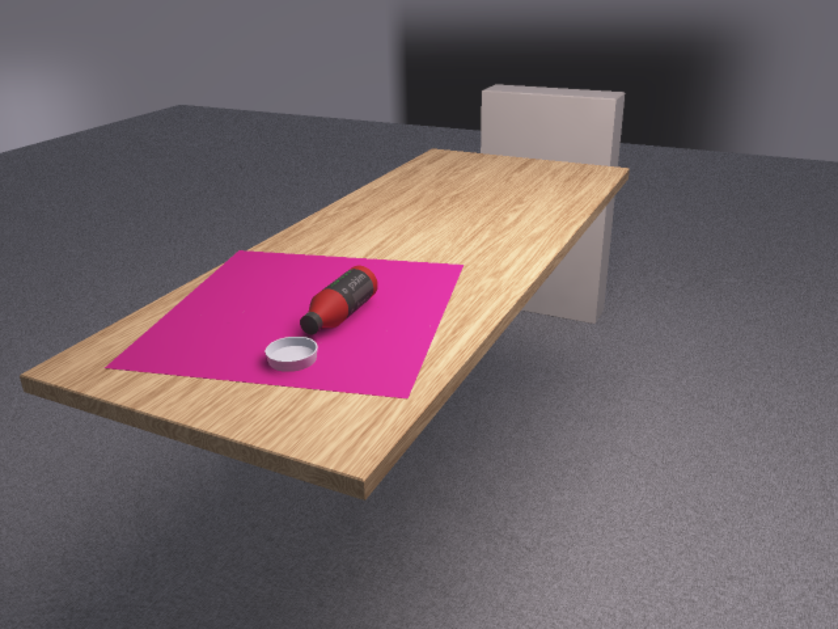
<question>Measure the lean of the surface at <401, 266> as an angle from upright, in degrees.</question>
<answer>90°</answer>
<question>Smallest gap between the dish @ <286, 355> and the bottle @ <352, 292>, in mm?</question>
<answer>16 millimeters</answer>
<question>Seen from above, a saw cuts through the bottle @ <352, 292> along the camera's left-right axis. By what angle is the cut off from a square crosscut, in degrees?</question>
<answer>25°</answer>
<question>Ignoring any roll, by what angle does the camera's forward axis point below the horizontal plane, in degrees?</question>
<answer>26°</answer>
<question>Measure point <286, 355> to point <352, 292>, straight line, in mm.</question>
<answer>149 millimeters</answer>
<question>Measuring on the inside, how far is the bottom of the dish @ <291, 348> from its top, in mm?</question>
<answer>13 millimeters</answer>
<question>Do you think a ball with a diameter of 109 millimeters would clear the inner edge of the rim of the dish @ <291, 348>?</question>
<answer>no</answer>
